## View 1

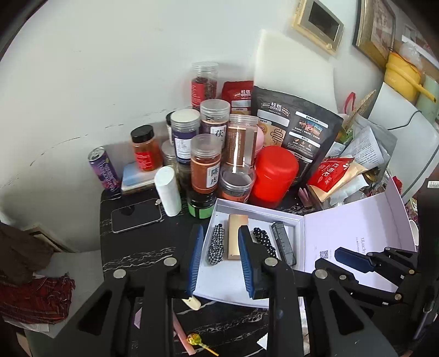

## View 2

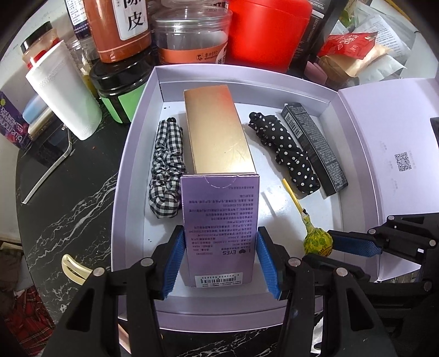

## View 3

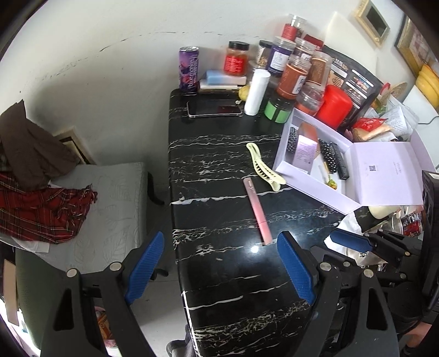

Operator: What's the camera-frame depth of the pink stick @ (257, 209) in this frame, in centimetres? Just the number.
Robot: 29.5
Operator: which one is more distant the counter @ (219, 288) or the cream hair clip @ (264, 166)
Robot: cream hair clip
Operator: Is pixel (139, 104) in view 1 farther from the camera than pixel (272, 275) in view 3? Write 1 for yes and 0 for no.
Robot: 1
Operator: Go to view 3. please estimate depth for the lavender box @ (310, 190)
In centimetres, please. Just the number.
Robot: 31.9
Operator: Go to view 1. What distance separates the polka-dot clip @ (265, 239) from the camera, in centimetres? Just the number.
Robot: 36.0
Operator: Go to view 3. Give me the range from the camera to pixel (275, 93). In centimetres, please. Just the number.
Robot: 38.0
